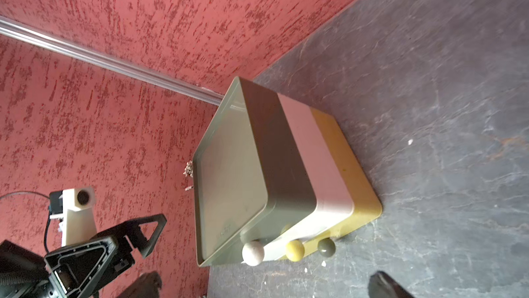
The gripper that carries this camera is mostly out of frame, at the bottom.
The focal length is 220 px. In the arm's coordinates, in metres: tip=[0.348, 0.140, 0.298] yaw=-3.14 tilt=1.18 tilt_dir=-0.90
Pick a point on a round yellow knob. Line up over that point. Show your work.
Round yellow knob: pixel (295, 249)
Going straight down, the gripper lands at: (476, 263)
Gap right in the picture ~ -0.164 m
Gap up in the picture ~ 0.010 m
Picture right, in the arm's axes = (cos(yaw), sin(yaw)) = (cos(-3.14), sin(-3.14)) = (-1.000, -0.002)
Picture up, in the arm's axes = (-sin(yaw), cos(yaw)) = (0.002, -1.000)
Move = gap right * picture right + gap up * picture up = -0.164 * (-1.000, -0.002) + 0.010 * (0.002, -1.000) = (0.164, -0.010) m
Goal = tip + move = (0.348, 0.140) + (0.164, -0.010) = (0.512, 0.130) m
Length of the move = sqrt(0.164**2 + (-0.010)**2) = 0.164 m
Lined up before moving (within 0.02 m)? 0.164 >= 0.02, so no
